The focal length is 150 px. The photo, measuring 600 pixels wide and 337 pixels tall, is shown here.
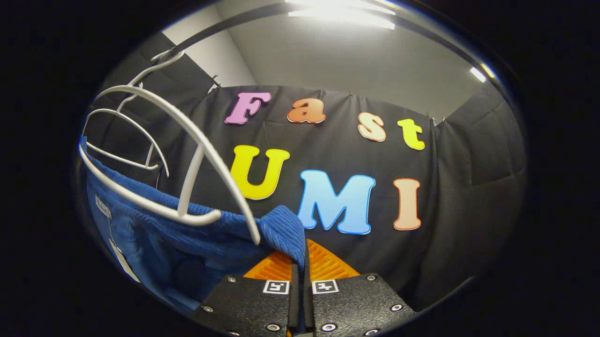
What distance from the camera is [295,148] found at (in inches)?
28.67

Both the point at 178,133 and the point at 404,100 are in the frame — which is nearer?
the point at 178,133

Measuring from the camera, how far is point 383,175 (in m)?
0.610

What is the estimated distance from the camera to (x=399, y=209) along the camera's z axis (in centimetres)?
52.7

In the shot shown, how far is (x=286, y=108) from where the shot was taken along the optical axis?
0.860 m

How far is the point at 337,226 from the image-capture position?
0.533m

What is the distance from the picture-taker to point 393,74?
1395 millimetres

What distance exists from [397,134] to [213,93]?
1.423m

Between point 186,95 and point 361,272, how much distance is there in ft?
5.373

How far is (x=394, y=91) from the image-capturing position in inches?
68.22

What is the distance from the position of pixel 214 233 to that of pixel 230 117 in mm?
934

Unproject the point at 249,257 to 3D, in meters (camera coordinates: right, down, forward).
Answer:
(-0.053, 0.099, 0.123)

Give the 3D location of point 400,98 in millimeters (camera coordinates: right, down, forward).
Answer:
(1666, -1404, 1805)

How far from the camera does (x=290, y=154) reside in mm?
715

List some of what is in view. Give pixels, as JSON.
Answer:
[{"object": "white hanger", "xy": [193, 173]}, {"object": "cloth", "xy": [154, 238]}, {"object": "empty hanger", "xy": [126, 140]}]

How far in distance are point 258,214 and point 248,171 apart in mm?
239

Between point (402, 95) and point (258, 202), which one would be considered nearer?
point (258, 202)

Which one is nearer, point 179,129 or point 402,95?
point 179,129
